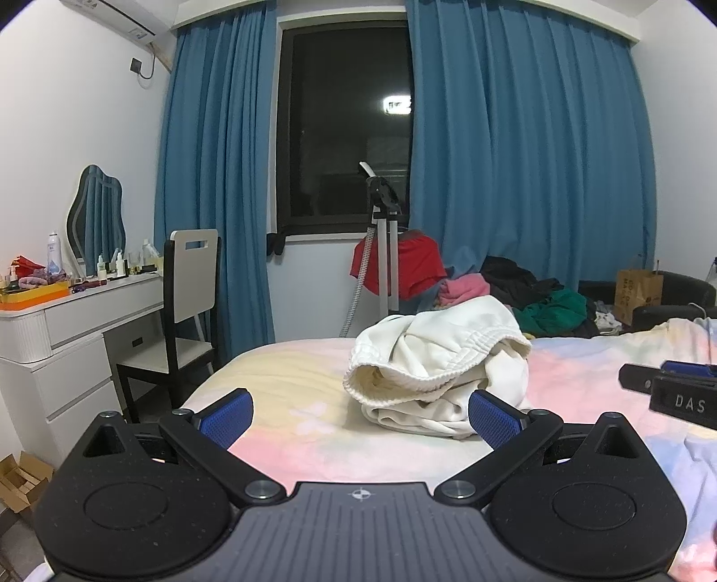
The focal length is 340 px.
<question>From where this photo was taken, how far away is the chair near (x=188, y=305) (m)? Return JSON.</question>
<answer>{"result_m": 1.29}</answer>
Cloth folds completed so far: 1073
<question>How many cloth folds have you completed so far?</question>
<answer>1073 folds</answer>
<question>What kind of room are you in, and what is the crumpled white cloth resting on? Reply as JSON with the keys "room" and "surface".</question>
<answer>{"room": "bedroom", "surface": "bed with a pastel multicoloured cover"}</answer>
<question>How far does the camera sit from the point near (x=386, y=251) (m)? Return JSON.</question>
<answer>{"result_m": 1.36}</answer>
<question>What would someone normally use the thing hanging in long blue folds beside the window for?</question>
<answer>Blocking light and giving privacy</answer>
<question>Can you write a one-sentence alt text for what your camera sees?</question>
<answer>A bedroom with a crumpled white cloth on a pastel bed, seen past a dark gripper with blue pads.</answer>
